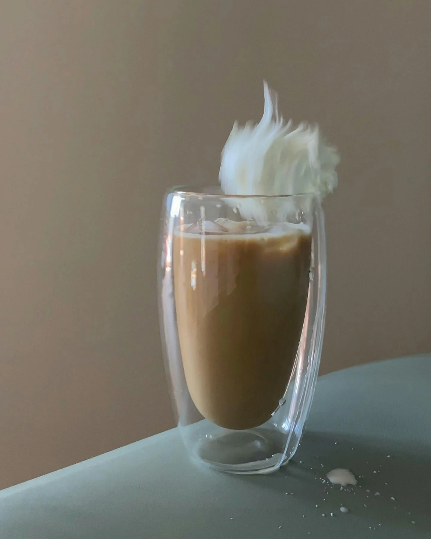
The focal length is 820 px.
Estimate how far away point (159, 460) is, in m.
0.43
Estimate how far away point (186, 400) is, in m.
0.45
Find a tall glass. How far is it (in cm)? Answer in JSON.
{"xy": [242, 321], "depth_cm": 40.6}
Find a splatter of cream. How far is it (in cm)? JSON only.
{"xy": [275, 160], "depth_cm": 41.0}
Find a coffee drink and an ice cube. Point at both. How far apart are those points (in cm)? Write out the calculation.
Coffee drink: at (240, 317), depth: about 40.5 cm
Ice cube: at (206, 228), depth: about 40.7 cm
Offset across the image: about 4.7 cm
Depth offset = 40.7 - 40.5 = 0.2 cm
Straight-line distance = sqrt(offset across the image^2 + depth offset^2) = sqrt(4.7^2 + 0.2^2) = 4.7 cm
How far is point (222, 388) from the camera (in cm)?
42.2
